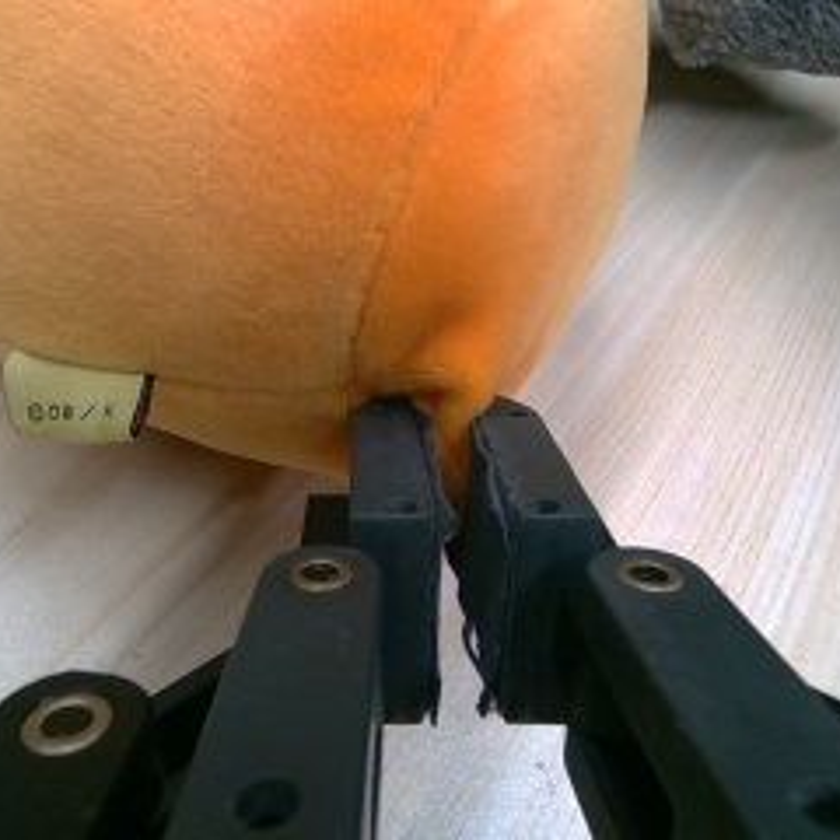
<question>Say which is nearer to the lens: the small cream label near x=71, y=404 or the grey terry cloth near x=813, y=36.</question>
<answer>The small cream label</answer>
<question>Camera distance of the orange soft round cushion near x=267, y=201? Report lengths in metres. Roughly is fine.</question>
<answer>0.09 metres</answer>
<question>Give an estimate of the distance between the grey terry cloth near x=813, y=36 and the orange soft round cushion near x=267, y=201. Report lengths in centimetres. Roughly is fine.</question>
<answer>22 centimetres</answer>
